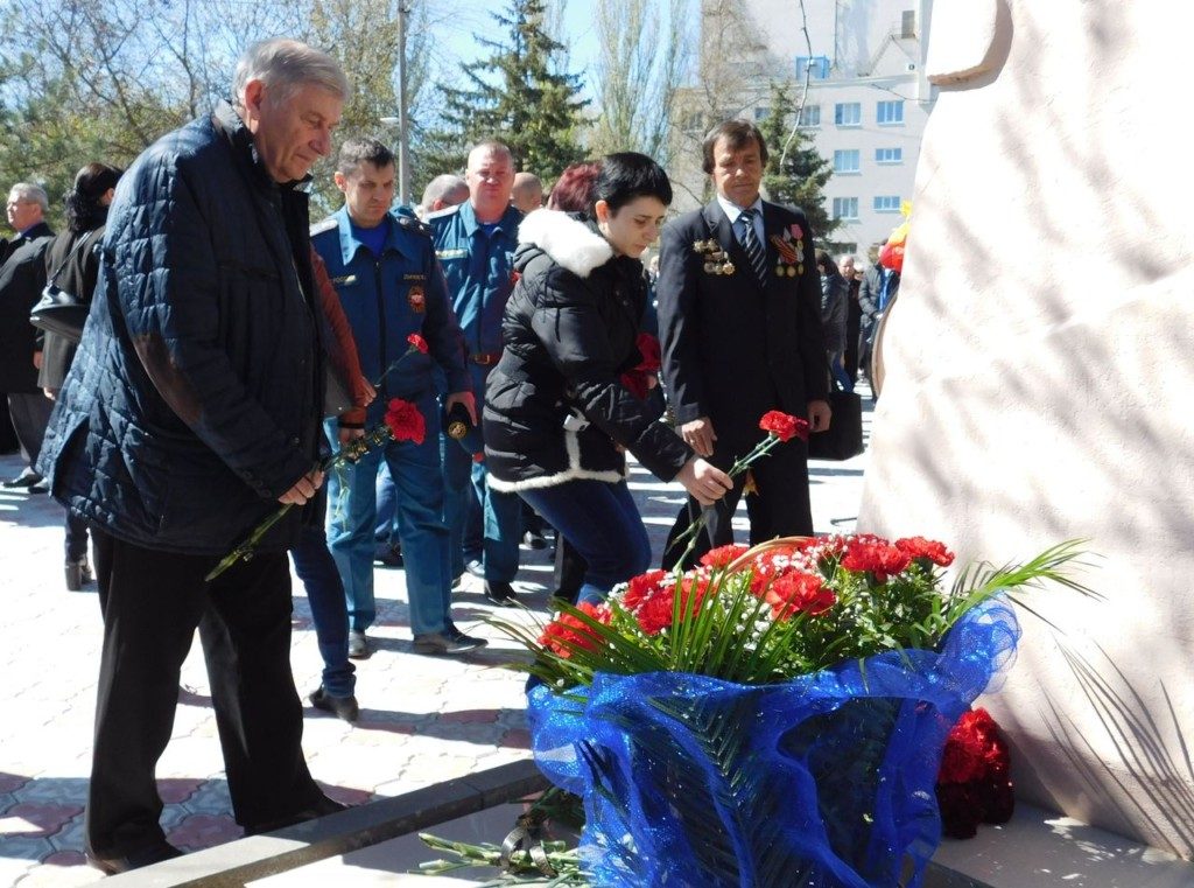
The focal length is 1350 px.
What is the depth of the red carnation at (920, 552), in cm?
264.5
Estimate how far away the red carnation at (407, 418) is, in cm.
383.4
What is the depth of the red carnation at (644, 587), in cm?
257.0
